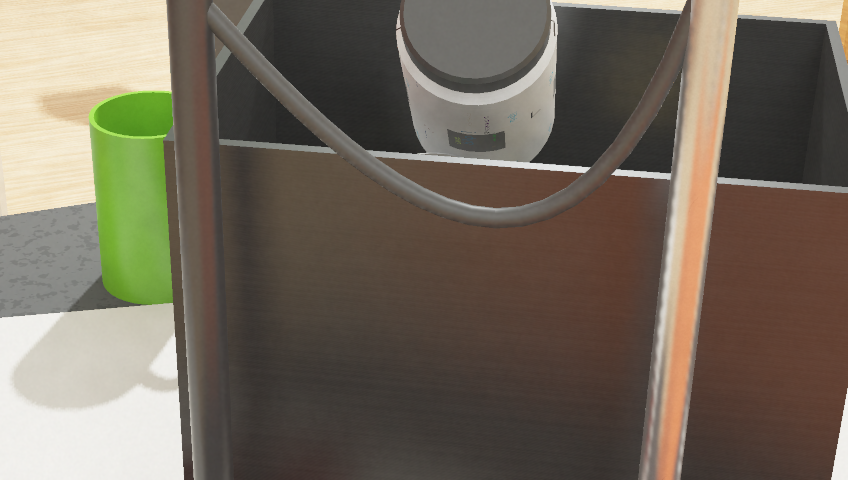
Q: How much is the distance from point (43, 287) to point (78, 243)? In centimeters, please. Return JSON.
A: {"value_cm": 5.9}
Q: Next: depth of point (43, 287) minus depth of point (317, 477). In centimeters, please. Return JSON.
A: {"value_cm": 24.6}
Q: Say the depth of point (104, 445). In centimeters, please. Return JSON.
A: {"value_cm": 86.0}
